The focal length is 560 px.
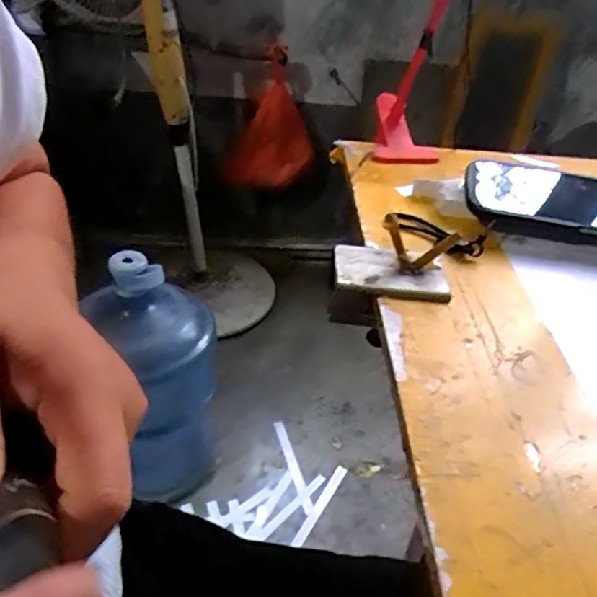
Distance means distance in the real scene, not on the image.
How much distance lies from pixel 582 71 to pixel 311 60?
2.440 ft

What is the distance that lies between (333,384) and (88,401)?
1.166m

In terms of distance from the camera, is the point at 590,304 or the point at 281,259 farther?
the point at 281,259

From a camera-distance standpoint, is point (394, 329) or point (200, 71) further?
point (200, 71)

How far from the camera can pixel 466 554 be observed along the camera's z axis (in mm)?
242

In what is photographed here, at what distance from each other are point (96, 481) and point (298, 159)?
147.0 centimetres

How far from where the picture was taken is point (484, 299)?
0.397m

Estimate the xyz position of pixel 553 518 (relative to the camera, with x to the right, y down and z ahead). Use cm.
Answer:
(11.9, 10.3, 26.0)

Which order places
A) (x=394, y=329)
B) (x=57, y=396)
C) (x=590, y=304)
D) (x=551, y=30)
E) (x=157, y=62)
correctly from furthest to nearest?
(x=551, y=30) > (x=157, y=62) > (x=590, y=304) > (x=394, y=329) > (x=57, y=396)

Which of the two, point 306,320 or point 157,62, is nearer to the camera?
point 157,62

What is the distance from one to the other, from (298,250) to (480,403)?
4.360 feet

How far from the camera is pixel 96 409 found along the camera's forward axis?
17.2 centimetres

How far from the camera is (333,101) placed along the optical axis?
1527 millimetres

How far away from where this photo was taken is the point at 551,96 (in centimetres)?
158.3

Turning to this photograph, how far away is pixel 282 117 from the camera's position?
150.1 centimetres

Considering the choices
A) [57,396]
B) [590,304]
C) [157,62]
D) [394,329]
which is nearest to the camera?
[57,396]

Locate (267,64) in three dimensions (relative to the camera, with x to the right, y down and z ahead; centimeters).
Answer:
(-8.0, -60.0, 142.7)

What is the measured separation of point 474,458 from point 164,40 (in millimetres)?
1109

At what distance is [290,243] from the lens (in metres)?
1.627

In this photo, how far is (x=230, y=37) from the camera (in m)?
1.410

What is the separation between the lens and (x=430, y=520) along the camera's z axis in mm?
256

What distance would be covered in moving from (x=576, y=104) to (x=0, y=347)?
1723 millimetres

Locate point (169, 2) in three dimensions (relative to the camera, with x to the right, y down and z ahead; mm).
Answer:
(-258, -590, 1110)
